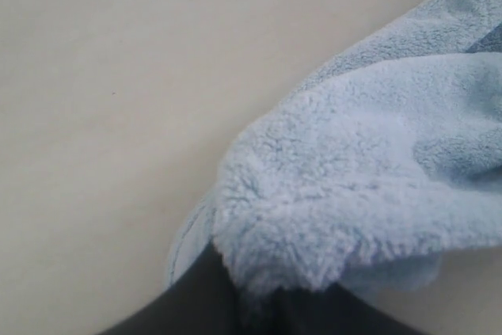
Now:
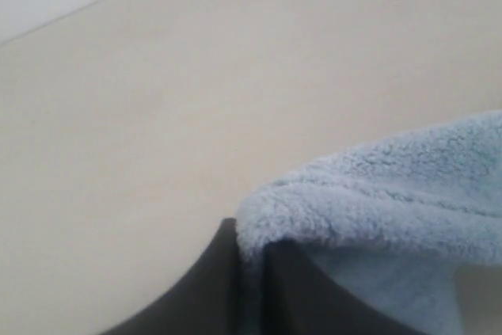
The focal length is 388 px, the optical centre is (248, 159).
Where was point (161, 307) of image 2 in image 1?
on the gripper
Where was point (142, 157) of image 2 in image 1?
[28, 102]
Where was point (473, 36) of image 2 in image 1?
out of view
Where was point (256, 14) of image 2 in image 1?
out of view
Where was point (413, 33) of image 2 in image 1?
out of view
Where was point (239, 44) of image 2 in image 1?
out of view
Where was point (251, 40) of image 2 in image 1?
out of view
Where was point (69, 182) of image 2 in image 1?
out of view
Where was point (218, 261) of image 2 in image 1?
on the gripper
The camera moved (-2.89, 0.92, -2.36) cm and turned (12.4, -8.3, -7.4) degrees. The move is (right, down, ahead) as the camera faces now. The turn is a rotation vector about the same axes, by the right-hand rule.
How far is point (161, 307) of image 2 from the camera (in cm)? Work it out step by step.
Same point in image 1: it moves with the camera, so can't triangulate
Depth by eye ≈ 6.8 cm
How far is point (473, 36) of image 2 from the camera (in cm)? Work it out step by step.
Same point in image 1: out of view, so can't triangulate
Depth by eye ≈ 34.5 cm
